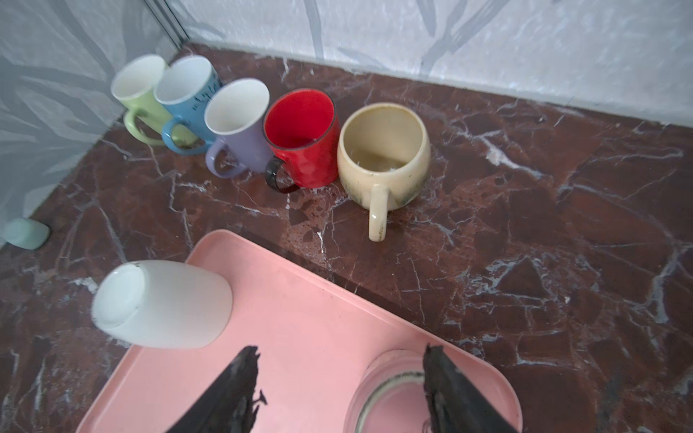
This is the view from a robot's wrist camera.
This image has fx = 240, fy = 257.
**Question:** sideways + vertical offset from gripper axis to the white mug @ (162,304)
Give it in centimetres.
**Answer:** 15.8 centimetres to the left, then 7.3 centimetres down

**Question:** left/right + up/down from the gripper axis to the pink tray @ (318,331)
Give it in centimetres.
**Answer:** 2.3 centimetres to the left, then 13.3 centimetres down

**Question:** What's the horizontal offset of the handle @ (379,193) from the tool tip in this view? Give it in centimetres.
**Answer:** 3.7 centimetres to the right

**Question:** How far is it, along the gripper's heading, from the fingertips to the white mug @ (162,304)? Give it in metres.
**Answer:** 0.099 metres

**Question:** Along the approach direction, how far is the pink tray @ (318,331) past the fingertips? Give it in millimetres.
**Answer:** 123 millimetres

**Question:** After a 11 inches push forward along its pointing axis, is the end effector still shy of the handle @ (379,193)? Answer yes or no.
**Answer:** No

